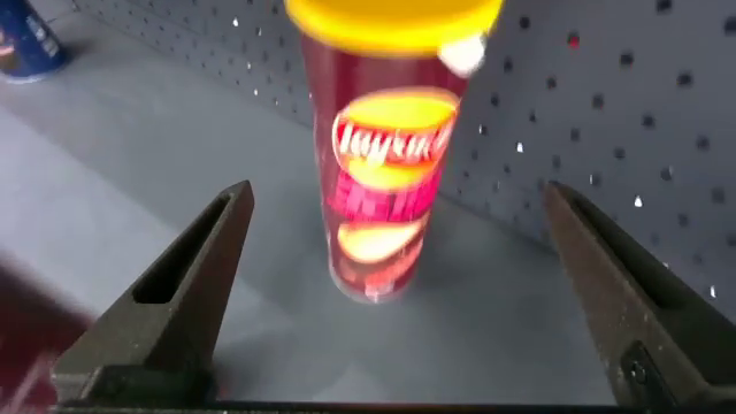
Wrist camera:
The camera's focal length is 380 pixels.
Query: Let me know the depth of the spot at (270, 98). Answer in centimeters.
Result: 37.1 centimeters
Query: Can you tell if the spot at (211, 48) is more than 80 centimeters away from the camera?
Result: nope
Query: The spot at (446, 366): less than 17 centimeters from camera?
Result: nope
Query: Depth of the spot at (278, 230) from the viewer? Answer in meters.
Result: 0.306 meters
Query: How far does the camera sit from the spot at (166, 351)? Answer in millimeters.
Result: 74 millimeters
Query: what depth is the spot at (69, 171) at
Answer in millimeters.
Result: 335 millimeters
